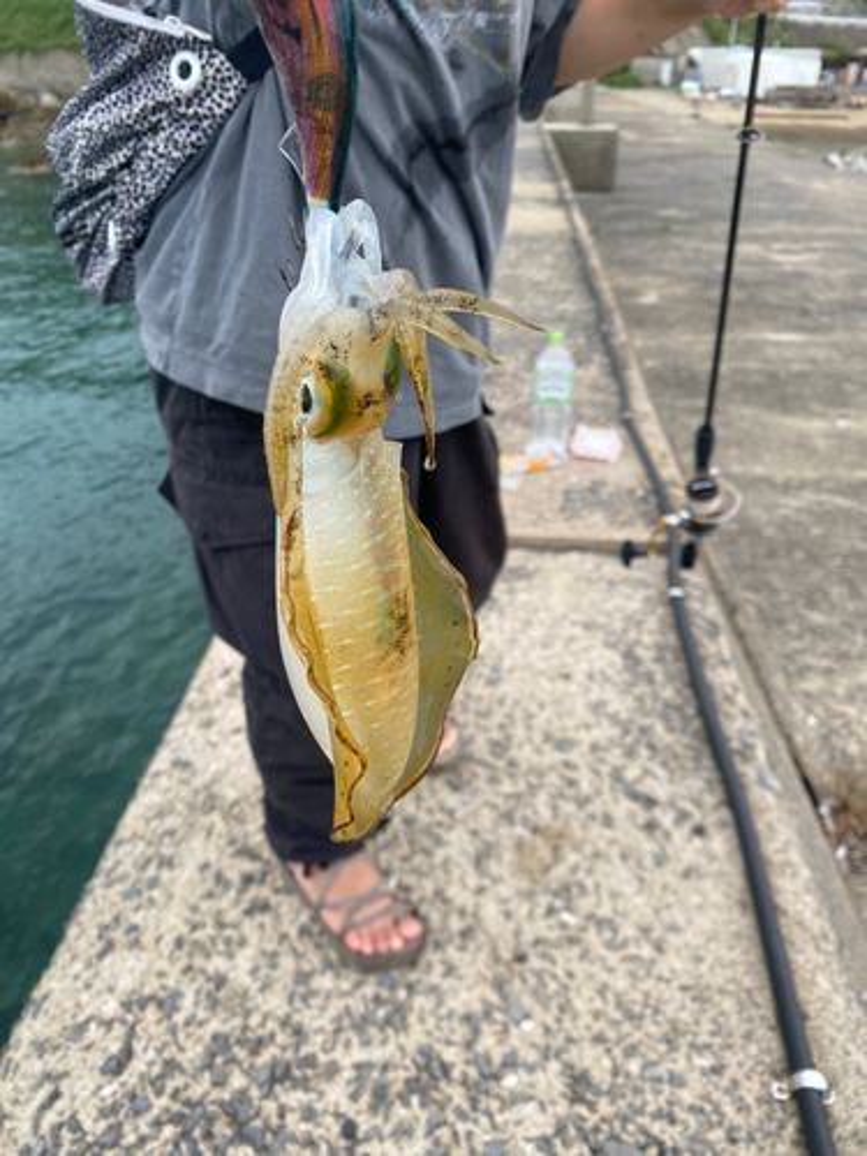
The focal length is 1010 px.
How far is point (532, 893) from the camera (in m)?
1.069
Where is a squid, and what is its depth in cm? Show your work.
Location: (361, 516)
Edges: (347, 206), (375, 826)
Apparent size = sqrt((375 - 347)^2 + (826 - 206)^2) = 621 px
True size ≈ 28.8 cm
Distance from the camera = focal length * true size / apparent size = 1010 * 28.8 / 621 = 46.8 cm
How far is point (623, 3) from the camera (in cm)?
83.1
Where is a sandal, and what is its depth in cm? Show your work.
Location: (361, 921)
Edges: (285, 863), (412, 962)
Apparent size = sqrt((412 - 285)^2 + (962 - 863)^2) = 161 px
True size ≈ 16.2 cm
Distance from the camera = focal length * true size / apparent size = 1010 * 16.2 / 161 = 101.6 cm
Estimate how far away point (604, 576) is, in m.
1.541
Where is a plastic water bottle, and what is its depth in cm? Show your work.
Location: (551, 401)
Edges: (544, 456), (558, 331)
Apparent size = sqrt((558 - 544)^2 + (456 - 331)^2) = 126 px
True size ≈ 24.3 cm
Distance from the camera = focal length * true size / apparent size = 1010 * 24.3 / 126 = 194.8 cm
